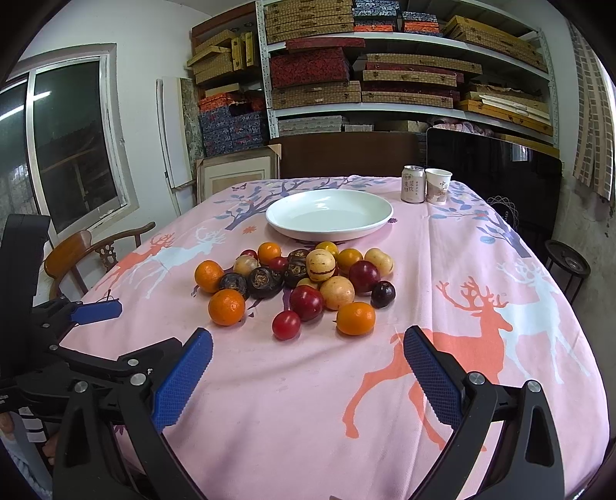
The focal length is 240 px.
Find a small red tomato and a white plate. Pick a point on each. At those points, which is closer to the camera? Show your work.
Small red tomato: pixel (285, 325), depth ≈ 23.6 cm
White plate: pixel (322, 214), depth ≈ 51.4 cm
Comparison: 23.6 < 51.4
Answer: small red tomato
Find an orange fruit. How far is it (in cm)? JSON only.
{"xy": [227, 304], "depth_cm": 25.5}
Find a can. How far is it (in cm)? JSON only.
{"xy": [414, 176], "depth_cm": 52.0}
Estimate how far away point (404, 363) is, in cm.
19.8
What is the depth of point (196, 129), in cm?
144.2
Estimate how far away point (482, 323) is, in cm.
22.0
